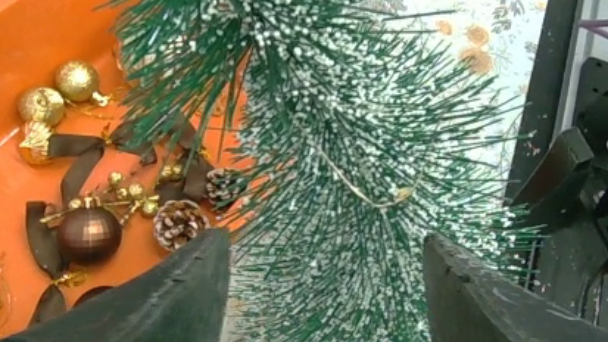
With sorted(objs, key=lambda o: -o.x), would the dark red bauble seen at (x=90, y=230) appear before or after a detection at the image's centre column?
after

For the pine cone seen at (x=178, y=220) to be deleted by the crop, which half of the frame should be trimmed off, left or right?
left

